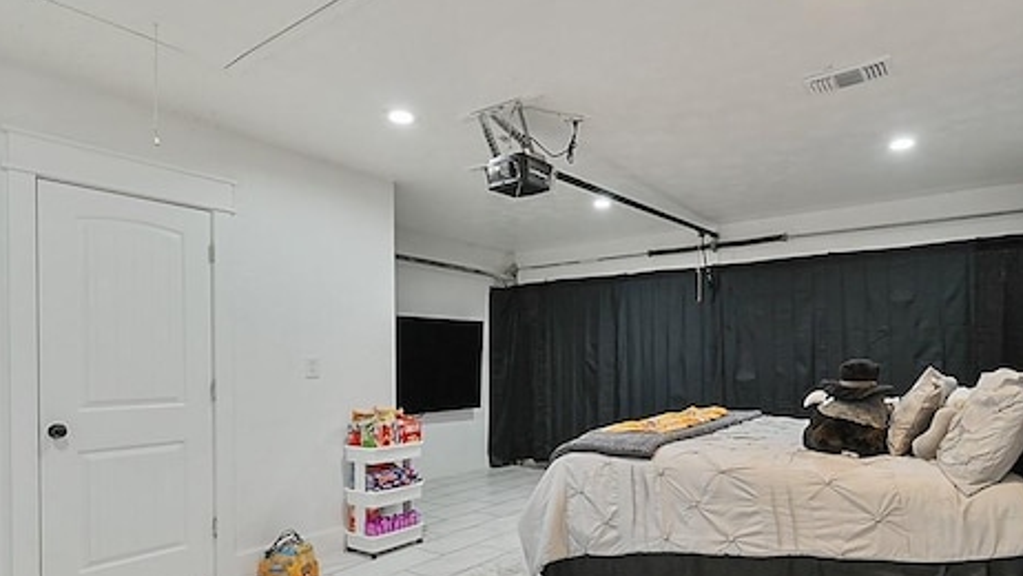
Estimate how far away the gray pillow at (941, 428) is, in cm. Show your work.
Opposite edges: (959, 387), (919, 458)
Real span ≈ 33.5 cm
Span in the image = √((959 − 919)² + (458 − 387)²) = 81 px
Focal length ≈ 630 px
Distance from the camera = focal length × real span ÷ span in the image = 630 × 33.5 ÷ 81 = 260.6 cm
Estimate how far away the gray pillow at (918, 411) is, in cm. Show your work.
Opposite edges: (944, 374), (888, 451)
Real span ≈ 41.1 cm
Span in the image = √((944 − 888)² + (451 − 374)²) = 95 px
Distance from the camera = focal length × real span ÷ span in the image = 630 × 41.1 ÷ 95 = 272.6 cm
